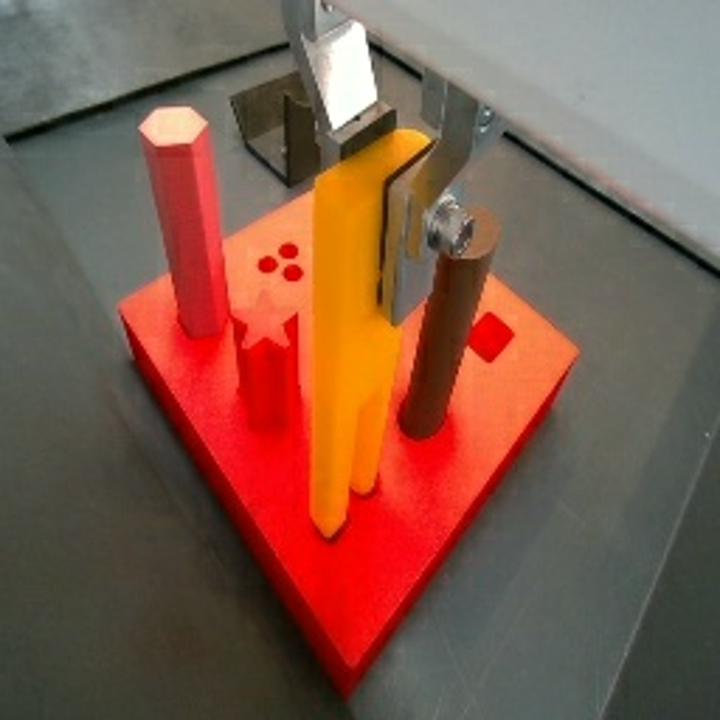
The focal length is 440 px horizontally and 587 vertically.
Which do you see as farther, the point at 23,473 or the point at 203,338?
the point at 203,338

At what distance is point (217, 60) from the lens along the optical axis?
0.59 m

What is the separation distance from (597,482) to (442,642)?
15.2cm

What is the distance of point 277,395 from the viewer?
24.3 centimetres

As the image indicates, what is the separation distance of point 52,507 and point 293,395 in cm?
12.2

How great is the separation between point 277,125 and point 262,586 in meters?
0.41

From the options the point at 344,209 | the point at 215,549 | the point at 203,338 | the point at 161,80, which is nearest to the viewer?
the point at 344,209

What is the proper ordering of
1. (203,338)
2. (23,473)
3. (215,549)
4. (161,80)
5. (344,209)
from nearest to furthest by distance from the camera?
(344,209), (23,473), (215,549), (203,338), (161,80)

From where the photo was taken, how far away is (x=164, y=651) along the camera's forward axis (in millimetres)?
173

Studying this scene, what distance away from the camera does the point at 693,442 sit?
1.120ft

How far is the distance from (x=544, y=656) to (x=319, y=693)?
0.13 meters

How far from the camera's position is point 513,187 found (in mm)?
513

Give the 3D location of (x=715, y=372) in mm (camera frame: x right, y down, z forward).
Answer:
(320, 6, 383)

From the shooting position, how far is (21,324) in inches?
10.09

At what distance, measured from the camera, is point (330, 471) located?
0.18m

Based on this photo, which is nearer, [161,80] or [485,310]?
[485,310]

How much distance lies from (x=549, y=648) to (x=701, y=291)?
354mm

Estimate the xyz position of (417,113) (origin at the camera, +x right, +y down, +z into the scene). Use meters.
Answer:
(0.088, -0.249, 0.583)

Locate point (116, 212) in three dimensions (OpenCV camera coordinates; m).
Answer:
(-0.229, -0.110, 0.426)

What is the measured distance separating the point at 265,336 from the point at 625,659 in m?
0.25

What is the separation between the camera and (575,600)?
0.27m

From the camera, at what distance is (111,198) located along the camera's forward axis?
43.6 centimetres
